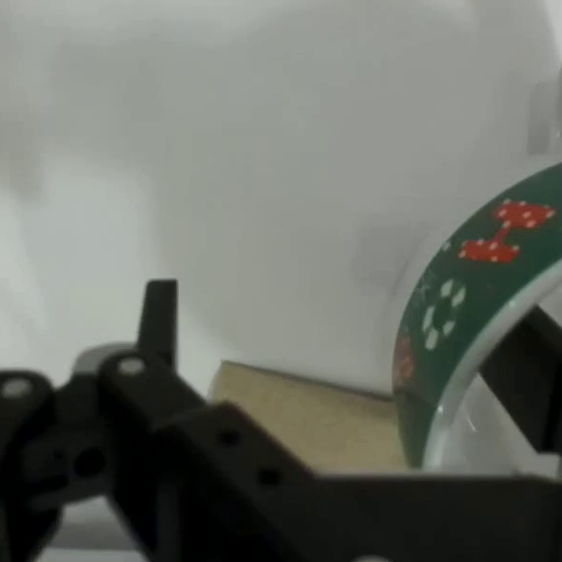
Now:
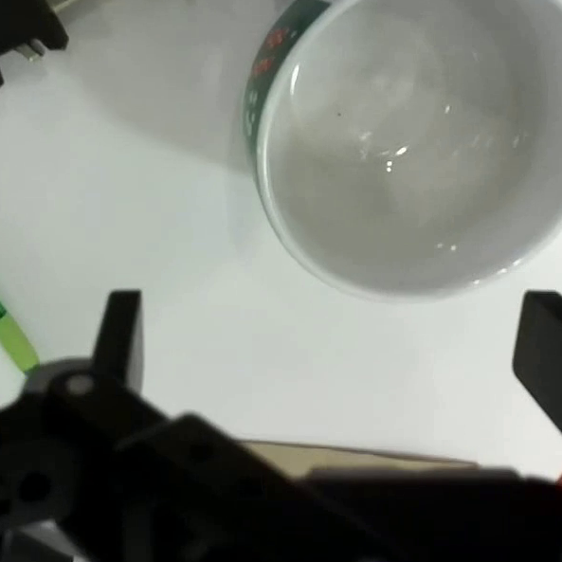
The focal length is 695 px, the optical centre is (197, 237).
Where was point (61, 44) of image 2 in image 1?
out of view
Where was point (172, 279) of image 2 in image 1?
[182, 38]
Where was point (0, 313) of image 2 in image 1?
out of view
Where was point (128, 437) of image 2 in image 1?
on the gripper
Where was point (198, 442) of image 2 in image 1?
on the gripper
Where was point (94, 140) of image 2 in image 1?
out of view
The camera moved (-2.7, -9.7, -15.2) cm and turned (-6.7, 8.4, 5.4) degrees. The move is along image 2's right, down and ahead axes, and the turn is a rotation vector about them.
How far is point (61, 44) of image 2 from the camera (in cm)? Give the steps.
Same point in image 1: out of view, so can't triangulate
Estimated depth ≈ 26.6 cm
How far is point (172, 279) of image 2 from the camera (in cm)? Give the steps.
Same point in image 1: (182, 38)
Lens distortion: small
With the camera's turn undone = (182, 38) rotated by (6.7, -8.4, -5.4) degrees = (52, -50)
Shift in y = -50 - 279 = -329 px
Pixels from centre = -50 - 237 = -287 px
Depth = (focal length × move down - pixels from centre × move ahead) / shift = (695 × (-9.7) - (-287) × (-15.2)) / (-329) = (-6741.5 - 4362.4) / (-329) = -11103.9 / (-329) = 33.8 cm
